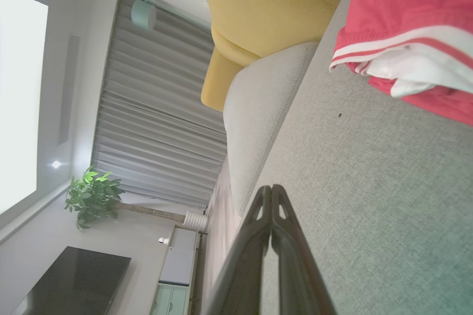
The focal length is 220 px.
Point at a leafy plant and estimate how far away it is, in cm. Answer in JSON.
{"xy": [94, 191], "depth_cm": 286.1}
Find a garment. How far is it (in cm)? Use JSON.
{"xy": [464, 45], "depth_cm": 9.1}
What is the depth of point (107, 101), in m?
3.18
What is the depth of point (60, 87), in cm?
265.5
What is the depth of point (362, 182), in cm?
16.5
